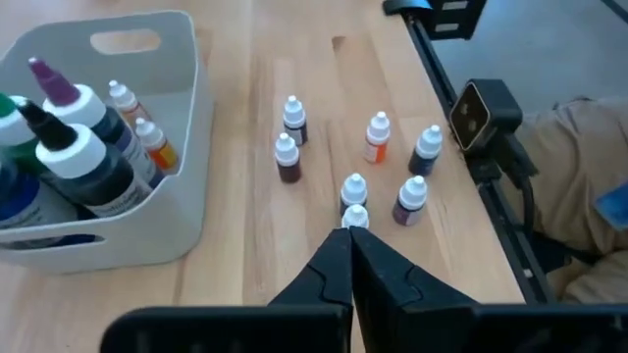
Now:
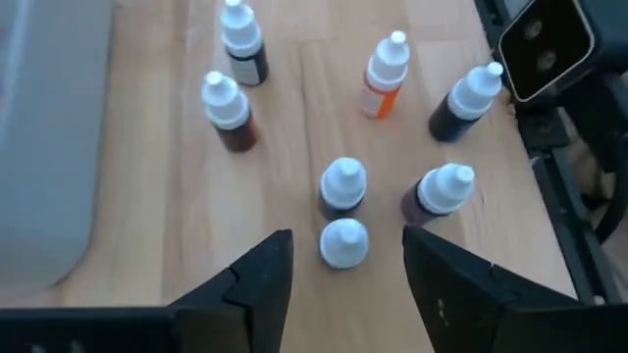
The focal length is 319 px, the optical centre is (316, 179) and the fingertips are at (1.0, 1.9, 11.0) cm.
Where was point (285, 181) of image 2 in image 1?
[319, 200]
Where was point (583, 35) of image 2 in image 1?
[484, 111]
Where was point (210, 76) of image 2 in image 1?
[281, 135]
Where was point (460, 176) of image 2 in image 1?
[417, 181]
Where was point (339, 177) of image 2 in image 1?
[351, 183]
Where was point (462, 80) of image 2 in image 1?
[420, 136]
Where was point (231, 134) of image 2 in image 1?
[286, 171]
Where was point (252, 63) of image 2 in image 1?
[299, 132]
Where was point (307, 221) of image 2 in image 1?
[334, 223]
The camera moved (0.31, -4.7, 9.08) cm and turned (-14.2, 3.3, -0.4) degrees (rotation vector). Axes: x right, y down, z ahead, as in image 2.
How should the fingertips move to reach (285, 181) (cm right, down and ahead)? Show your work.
Match in image 1: (319, 200)
Lens distortion: small
Without the rotation = (319, 200) rotated by (14.2, -3.3, 0.4) degrees = (301, 120)
Parallax in y = 120 − 181 = -61 px
Pixels from centre = 120 − 179 = -59 px
Depth = (focal length × move down − pixels from centre × move ahead) / parallax = (319 × (-4.7) − (-59) × 9.08) / (-61) = (-1499.3 − (-535.72)) / (-61) = -963.58 / (-61) = 15.8 cm
Right of the camera = (x − centre x) × depth / focal length = (285 − 316) × 15.8 / 319 = -1.5 cm
Down from the camera = (y − centre y) × depth / focal length = (181 − 179) × 15.8 / 319 = 0.1 cm
Offset = (right, down, depth) − fingertips = (-1.5, 0.1, 15.8) − (1.0, 1.9, 11.0) = (-2.5, -1.8, 4.8) cm
Between the fingers? no
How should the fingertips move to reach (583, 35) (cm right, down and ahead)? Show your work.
Match in image 1: (484, 111)
Lens distortion: small
Without the rotation = (484, 111) rotated by (14.2, -3.3, 0.4) degrees = (475, 27)
Parallax in x = 475 − 583 = -108 px
Pixels from centre = 475 − 316 = 159 px
Depth = (focal length × move right − pixels from centre × move ahead) / parallax = (319 × 0.31 − 159 × 9.08) / (-108) = (98.89 − 1443.72) / (-108) = -1344.83 / (-108) = 12.5 cm
Right of the camera ≈ 10.6 cm
Down from the camera ≈ -5.7 cm
Offset = (right, down, depth) − fingertips = (10.6, -5.7, 12.5) − (1.0, 1.9, 11.0) = (9.6, -7.6, 1.5) cm
Between the fingers? no
